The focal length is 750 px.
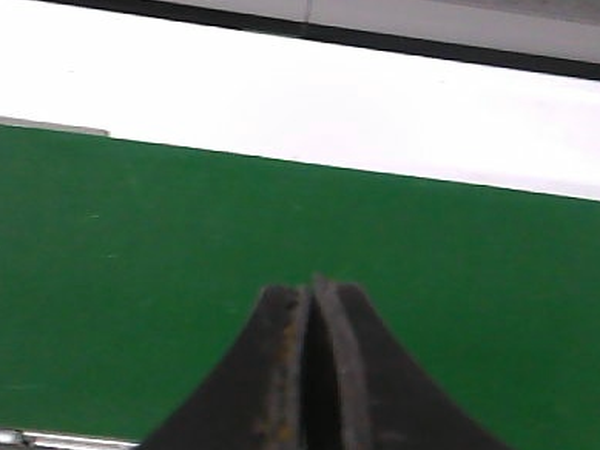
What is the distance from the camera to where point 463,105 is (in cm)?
52.7

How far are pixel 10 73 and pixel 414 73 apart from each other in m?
0.28

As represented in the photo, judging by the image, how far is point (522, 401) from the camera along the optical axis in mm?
325

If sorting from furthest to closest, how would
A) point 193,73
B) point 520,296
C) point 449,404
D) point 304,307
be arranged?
1. point 193,73
2. point 520,296
3. point 304,307
4. point 449,404

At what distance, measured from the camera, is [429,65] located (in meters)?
0.55

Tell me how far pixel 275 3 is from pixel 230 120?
0.11 metres

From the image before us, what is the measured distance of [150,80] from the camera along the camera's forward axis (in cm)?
50.3

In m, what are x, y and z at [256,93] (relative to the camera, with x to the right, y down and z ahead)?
(-0.029, -0.090, 0.509)

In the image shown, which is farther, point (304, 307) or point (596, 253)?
point (596, 253)

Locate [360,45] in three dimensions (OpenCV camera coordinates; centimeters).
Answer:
(4.6, -13.6, 56.3)

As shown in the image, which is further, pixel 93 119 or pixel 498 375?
pixel 93 119

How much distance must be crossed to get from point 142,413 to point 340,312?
21.4 centimetres

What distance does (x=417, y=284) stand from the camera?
13.86 inches

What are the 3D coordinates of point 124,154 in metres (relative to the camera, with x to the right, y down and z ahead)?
(-0.087, -0.035, 0.374)

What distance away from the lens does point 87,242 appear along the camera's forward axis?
343 mm

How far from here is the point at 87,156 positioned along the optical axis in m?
0.37

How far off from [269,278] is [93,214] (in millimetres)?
87

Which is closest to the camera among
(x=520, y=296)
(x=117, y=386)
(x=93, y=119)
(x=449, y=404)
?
(x=449, y=404)

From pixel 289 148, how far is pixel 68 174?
0.16m

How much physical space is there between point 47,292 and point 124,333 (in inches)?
1.53

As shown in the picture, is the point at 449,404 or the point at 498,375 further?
the point at 498,375

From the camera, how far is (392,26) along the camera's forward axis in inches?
21.42

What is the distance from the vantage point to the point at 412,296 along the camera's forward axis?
34.8 centimetres
